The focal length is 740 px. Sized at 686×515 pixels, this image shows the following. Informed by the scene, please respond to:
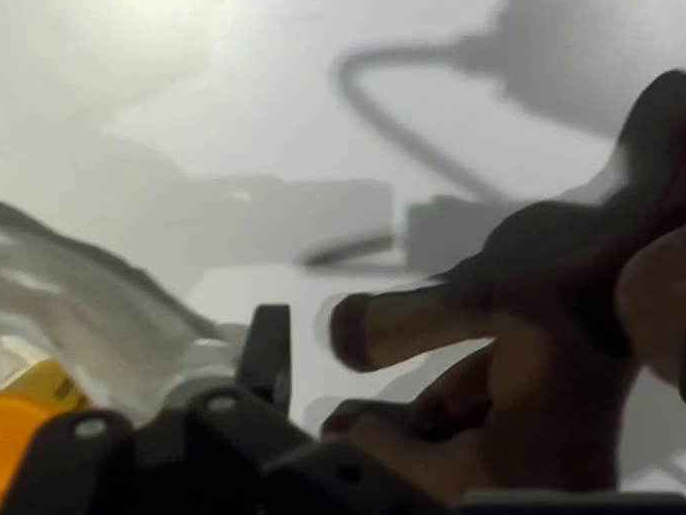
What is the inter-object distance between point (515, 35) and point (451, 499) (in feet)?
0.60

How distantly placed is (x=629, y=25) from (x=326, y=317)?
0.18 metres

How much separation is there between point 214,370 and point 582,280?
15.7cm

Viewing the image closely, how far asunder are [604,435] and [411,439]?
0.252 feet

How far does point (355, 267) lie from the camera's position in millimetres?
328

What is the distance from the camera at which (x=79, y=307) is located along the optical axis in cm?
30.7

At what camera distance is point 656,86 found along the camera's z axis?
29.7 centimetres

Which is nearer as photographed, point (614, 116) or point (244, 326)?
point (614, 116)

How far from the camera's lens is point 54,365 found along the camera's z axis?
0.33 meters

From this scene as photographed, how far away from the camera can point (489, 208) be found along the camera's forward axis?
31.7 centimetres

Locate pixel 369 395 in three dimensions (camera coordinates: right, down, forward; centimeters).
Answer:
(1.3, 6.5, 34.9)

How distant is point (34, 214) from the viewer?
0.33 m

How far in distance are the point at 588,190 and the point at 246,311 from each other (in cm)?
16.0

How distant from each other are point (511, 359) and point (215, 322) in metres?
0.14

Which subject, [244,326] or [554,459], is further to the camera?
[244,326]

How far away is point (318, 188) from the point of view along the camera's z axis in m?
0.32

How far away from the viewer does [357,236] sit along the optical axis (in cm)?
32.3

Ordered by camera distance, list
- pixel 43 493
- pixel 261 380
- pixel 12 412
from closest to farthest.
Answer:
pixel 43 493
pixel 261 380
pixel 12 412

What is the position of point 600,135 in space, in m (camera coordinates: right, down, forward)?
(0.107, -0.051, 0.304)

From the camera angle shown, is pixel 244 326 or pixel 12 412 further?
pixel 244 326

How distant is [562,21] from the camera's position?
289mm

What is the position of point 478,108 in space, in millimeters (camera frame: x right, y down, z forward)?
(56, -62, 303)

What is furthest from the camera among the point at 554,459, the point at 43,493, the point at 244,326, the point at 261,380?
the point at 244,326
